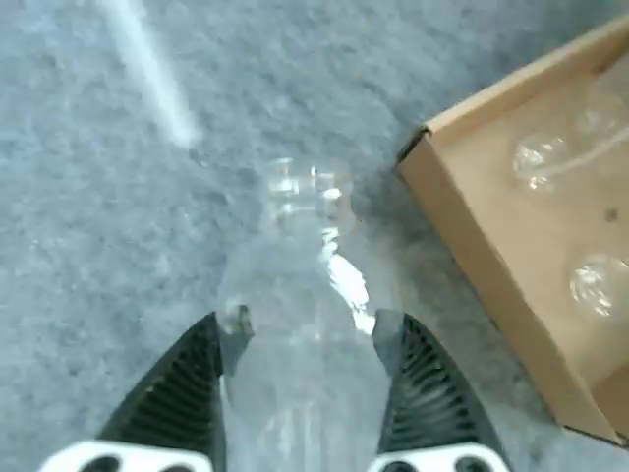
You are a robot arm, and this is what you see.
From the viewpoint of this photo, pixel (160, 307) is 192 mm away.
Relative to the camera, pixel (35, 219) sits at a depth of 192 mm.
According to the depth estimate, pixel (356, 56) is 237 mm from the camera.
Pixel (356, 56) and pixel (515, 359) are 173 mm apart.
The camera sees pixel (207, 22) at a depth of 227 mm.
